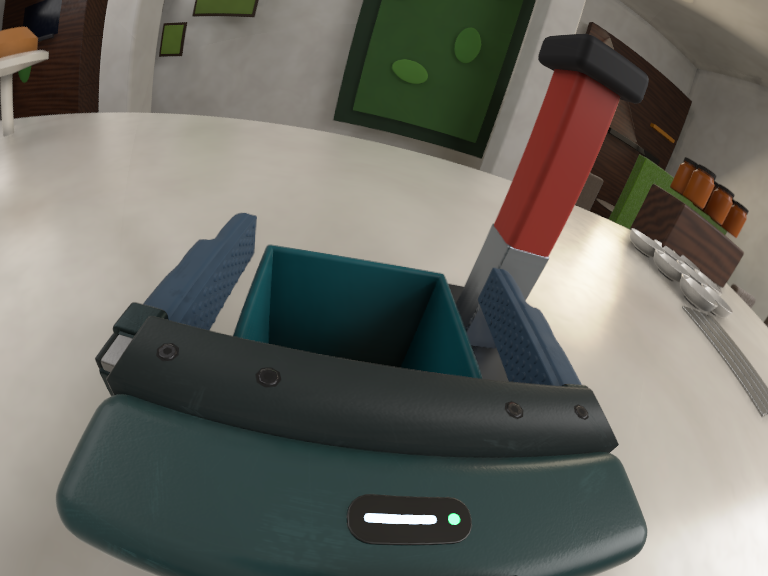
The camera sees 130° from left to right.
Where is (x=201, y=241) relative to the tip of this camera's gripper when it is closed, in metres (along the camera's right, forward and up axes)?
(-0.062, -0.043, 0.004)

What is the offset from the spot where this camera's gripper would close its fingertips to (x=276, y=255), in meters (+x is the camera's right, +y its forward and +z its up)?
(-0.045, -0.003, 0.002)

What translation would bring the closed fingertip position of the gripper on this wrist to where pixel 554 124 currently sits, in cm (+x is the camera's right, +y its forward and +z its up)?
(10.6, 1.5, 8.4)

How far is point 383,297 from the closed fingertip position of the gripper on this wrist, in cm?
2.5

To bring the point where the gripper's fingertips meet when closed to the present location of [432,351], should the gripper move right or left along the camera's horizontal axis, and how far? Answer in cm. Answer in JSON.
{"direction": "right", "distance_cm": 2.7}

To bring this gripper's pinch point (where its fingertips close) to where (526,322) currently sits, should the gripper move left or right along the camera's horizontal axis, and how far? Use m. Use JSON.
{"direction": "right", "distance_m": 0.059}

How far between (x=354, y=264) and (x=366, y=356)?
64mm

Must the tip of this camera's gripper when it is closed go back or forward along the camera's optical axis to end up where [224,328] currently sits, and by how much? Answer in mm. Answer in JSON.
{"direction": "forward", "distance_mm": 69}

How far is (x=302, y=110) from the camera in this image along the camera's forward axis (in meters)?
3.185

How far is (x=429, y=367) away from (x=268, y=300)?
8.4 centimetres

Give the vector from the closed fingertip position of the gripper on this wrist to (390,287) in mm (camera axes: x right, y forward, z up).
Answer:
(7, 13, -13)

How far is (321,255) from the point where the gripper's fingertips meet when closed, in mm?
24

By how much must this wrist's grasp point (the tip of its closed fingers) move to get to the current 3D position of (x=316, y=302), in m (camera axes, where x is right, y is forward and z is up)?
(-0.030, 0.015, -0.020)

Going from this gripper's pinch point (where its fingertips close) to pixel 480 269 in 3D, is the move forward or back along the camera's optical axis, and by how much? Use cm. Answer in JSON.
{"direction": "forward", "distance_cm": 9.2}

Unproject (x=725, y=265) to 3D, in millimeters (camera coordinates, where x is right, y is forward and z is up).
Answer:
(1434, 894, 94)

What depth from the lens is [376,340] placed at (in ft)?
0.613

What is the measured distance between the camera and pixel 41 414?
0.382ft

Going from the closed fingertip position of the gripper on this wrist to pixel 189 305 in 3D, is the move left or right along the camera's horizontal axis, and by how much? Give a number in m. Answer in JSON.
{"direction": "left", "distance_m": 0.050}

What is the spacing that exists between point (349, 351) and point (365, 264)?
0.195 ft

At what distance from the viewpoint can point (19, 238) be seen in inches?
8.31
